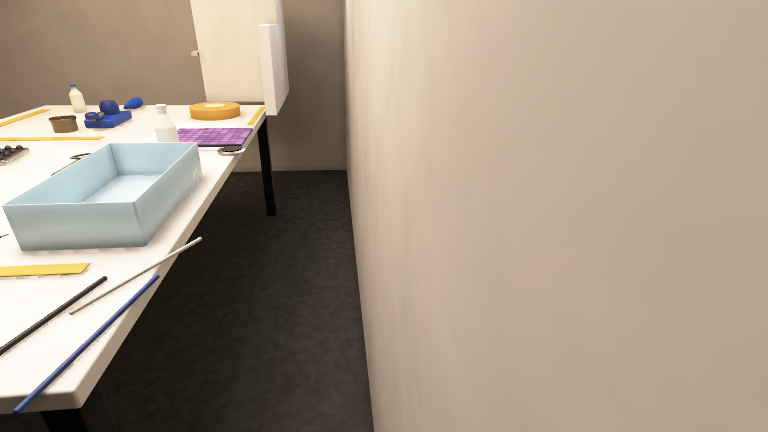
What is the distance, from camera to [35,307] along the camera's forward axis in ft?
2.560

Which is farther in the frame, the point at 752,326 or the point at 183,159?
the point at 183,159

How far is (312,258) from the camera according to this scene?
2343 mm

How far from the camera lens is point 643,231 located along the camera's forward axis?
135 millimetres

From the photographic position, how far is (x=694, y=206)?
116mm

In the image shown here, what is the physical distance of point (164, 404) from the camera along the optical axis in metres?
1.451

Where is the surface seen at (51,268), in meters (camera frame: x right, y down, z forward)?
(-0.722, 0.114, 0.888)

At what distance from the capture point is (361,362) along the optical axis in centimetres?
164.6

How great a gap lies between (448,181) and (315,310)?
1678 mm

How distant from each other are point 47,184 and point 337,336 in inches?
45.43

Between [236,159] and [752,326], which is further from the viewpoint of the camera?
[236,159]

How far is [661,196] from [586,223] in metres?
0.040

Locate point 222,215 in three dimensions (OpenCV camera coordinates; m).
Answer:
(-1.113, -0.003, 2.818)

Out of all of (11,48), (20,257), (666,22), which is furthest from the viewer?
(11,48)

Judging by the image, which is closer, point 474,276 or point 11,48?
point 474,276

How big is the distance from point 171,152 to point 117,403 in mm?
911

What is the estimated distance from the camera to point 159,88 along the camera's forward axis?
3.237m

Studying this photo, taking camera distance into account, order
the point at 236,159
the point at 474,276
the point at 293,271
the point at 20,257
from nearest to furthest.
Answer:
the point at 474,276 < the point at 20,257 < the point at 236,159 < the point at 293,271

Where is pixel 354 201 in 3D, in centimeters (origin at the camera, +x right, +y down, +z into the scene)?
(-16.6, -8.2, 230.4)

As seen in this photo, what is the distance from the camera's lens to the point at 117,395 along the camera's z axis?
1481mm

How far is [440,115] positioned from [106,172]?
4.377 feet

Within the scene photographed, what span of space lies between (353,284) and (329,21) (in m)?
2.153

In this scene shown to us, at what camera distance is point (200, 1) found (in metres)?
2.357
